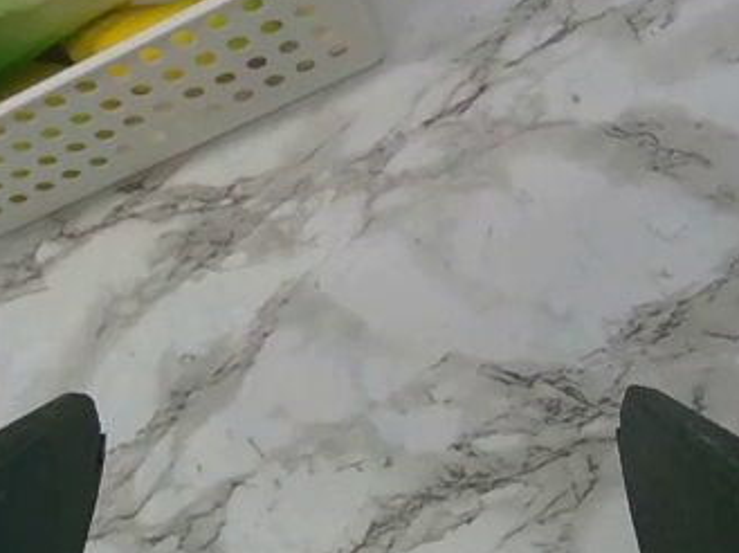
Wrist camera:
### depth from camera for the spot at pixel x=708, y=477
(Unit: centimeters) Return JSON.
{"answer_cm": 10.5}

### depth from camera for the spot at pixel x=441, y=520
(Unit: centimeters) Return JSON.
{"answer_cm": 31.4}

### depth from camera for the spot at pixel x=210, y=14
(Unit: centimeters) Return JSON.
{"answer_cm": 32.1}

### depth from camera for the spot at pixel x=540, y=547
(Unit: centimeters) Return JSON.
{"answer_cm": 29.9}

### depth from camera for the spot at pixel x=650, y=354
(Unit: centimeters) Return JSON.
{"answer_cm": 30.5}

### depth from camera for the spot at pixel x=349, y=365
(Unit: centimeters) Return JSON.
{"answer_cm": 34.7}

